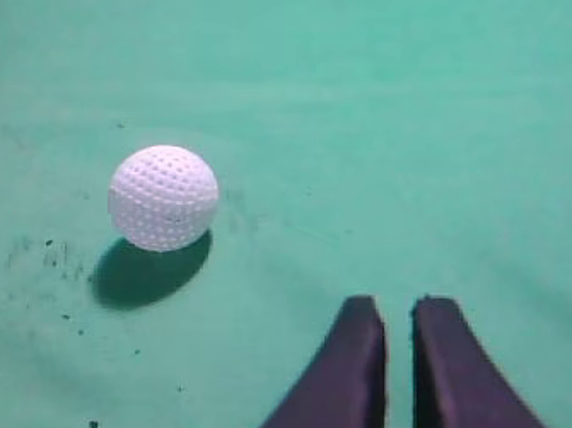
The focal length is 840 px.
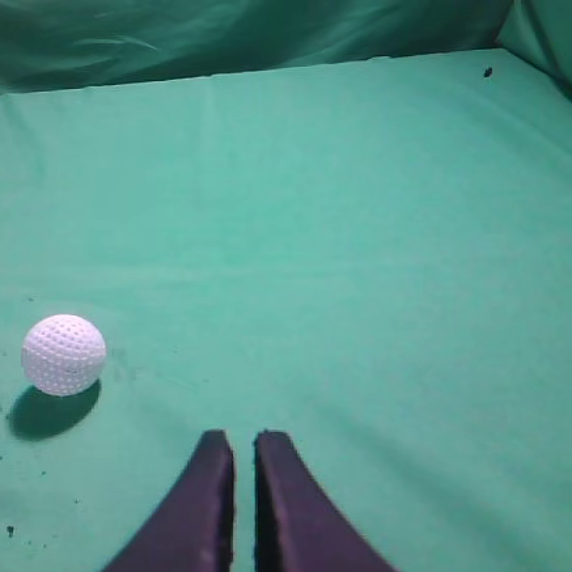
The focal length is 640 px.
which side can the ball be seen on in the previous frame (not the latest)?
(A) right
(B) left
(B)
